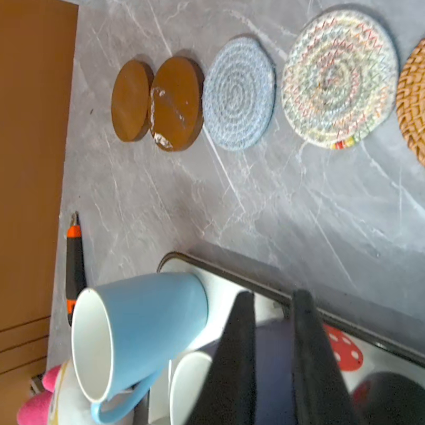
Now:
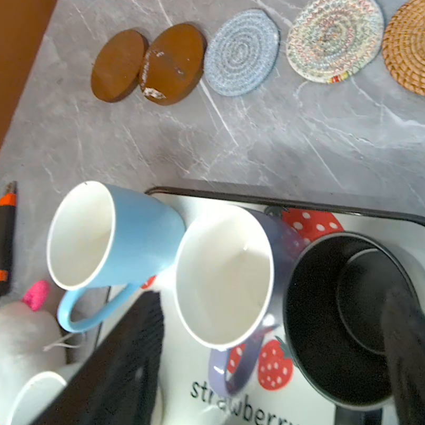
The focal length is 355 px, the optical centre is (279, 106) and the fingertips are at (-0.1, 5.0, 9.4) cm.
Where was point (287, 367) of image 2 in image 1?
out of view
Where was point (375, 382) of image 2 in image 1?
out of view
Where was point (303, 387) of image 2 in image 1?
out of view
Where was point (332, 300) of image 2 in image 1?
out of view
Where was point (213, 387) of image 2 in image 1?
out of view
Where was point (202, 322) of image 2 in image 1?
out of view
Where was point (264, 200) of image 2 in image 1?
[276, 292]
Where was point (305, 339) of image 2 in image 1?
out of view
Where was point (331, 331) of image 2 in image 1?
out of view
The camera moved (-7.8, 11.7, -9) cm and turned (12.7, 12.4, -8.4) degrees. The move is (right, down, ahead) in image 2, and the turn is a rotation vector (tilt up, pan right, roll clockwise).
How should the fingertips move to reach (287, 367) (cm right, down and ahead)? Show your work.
Match in image 1: out of view, so can't triangulate
Depth by eye: about 29.4 cm
Right of the camera: about 0.7 cm
Down from the camera: about 20.3 cm
Offset = (right, down, depth) - fingertips = (0.7, 20.3, 29.4) - (-0.1, 5.0, 9.4) = (0.8, 15.3, 20.0) cm
Between the fingers? no
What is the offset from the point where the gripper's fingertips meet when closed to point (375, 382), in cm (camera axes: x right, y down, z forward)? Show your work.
Match in image 1: out of view, so can't triangulate
Depth by eye: about 20.6 cm
Right of the camera: about 5.6 cm
Down from the camera: about 15.1 cm
Offset = (right, down, depth) - fingertips = (5.6, 15.1, 20.6) - (-0.1, 5.0, 9.4) = (5.7, 10.1, 11.2) cm
Between the fingers? no
